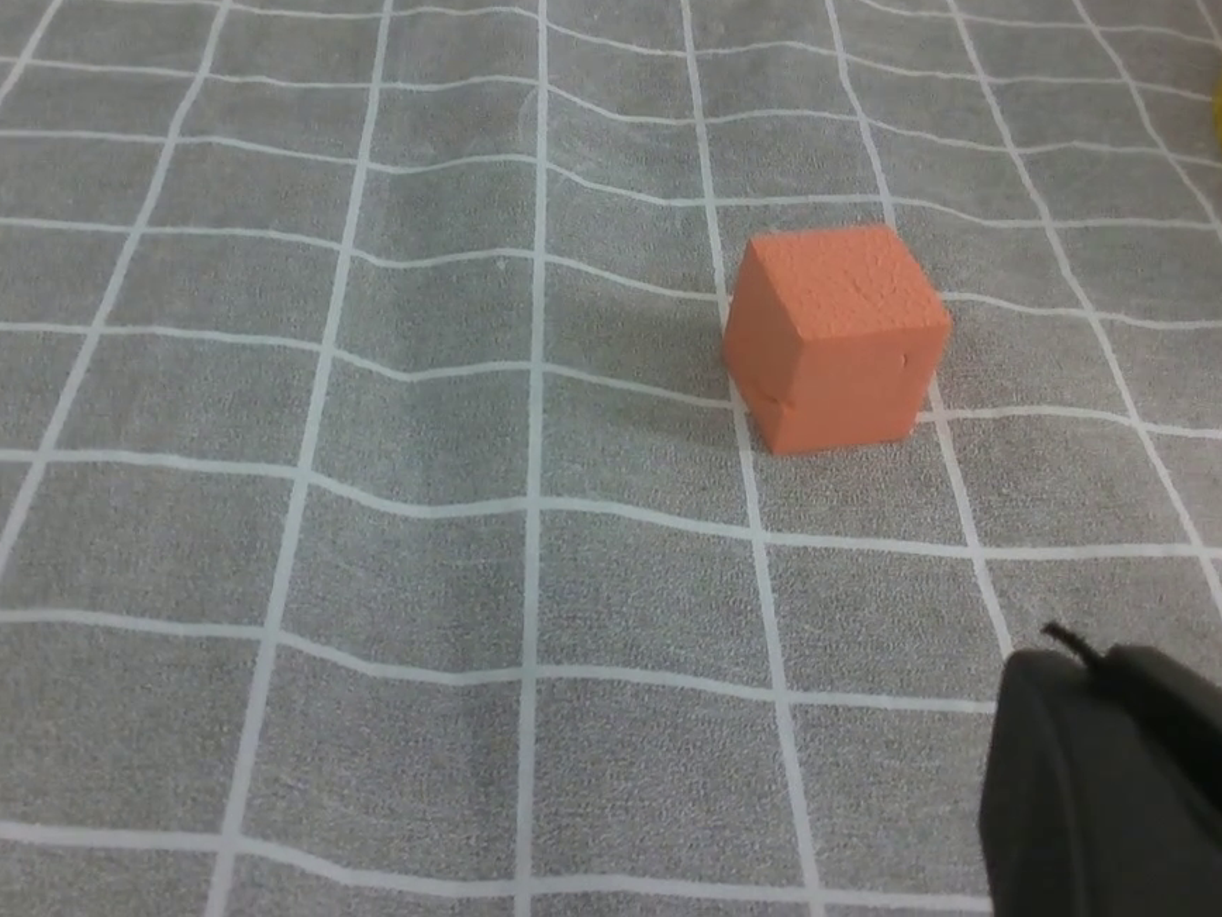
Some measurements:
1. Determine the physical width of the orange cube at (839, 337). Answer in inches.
2.1 in.
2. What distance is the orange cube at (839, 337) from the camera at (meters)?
0.266 m.
